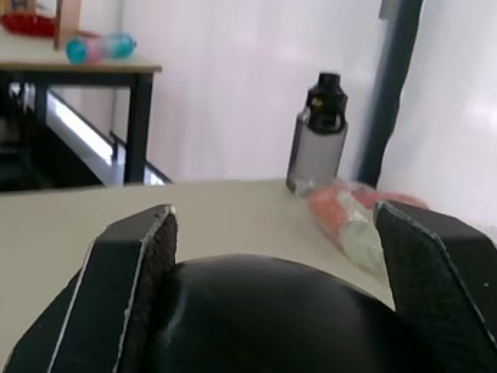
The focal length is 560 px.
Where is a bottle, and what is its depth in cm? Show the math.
Pixel: (322, 126)
Endpoints: (294, 130), (345, 139)
Size in pixels = sqrt((345 - 294)^2 + (139 - 130)^2) = 52 px
Real size ≈ 8.7 cm
Distance = focal length * real size / size in pixels = 560 * 8.7 / 52 = 93.7 cm
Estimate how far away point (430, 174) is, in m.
1.047
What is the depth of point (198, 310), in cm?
7.2
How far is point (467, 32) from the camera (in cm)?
96.8
